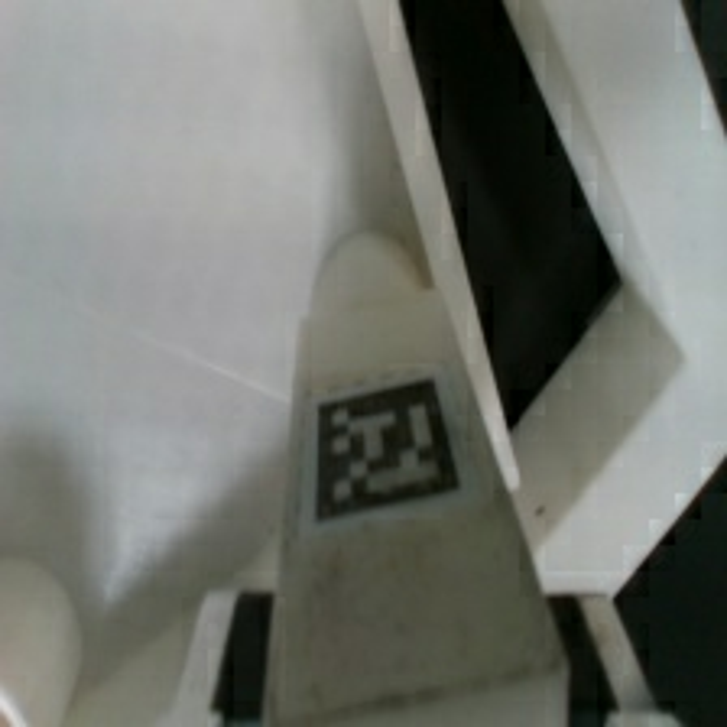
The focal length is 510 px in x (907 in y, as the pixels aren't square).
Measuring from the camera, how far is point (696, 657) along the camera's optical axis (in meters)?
0.171

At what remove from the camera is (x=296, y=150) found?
12.7 centimetres

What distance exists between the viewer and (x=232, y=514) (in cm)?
13.3

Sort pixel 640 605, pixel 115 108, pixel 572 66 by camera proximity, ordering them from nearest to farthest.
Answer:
pixel 572 66 → pixel 115 108 → pixel 640 605

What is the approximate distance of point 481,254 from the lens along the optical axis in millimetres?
135

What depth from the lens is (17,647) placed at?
128 millimetres

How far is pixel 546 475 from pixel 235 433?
0.079 meters

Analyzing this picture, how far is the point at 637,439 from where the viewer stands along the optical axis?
11.9 centimetres

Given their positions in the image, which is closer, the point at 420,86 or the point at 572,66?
the point at 572,66

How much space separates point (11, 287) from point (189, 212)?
40 mm

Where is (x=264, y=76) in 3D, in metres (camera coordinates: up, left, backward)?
(0.038, 0.025, -0.123)

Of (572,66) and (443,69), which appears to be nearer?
(572,66)

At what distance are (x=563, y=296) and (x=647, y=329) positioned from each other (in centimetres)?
2.2

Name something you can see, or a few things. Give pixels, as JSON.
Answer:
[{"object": "leg", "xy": [391, 488]}]

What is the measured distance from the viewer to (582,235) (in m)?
0.135

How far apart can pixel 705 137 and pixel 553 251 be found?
1.54 inches

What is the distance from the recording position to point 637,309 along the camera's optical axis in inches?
5.03

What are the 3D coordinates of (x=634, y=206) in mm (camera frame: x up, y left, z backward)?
(17, -54, -106)
